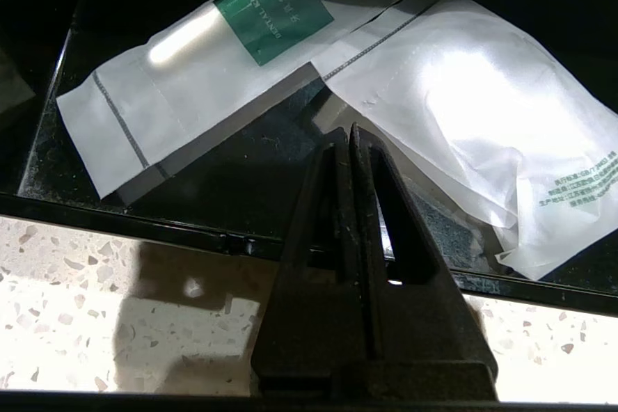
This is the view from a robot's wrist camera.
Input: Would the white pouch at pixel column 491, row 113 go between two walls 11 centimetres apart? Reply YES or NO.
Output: YES
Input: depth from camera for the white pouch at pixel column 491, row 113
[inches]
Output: It's roughly 5 inches from the lens.
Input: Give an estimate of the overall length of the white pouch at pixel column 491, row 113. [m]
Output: 0.08 metres or so.
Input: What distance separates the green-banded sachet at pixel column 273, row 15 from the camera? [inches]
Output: Maybe 5 inches.
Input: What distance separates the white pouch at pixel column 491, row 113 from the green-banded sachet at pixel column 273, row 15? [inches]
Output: Around 3 inches, point to point.
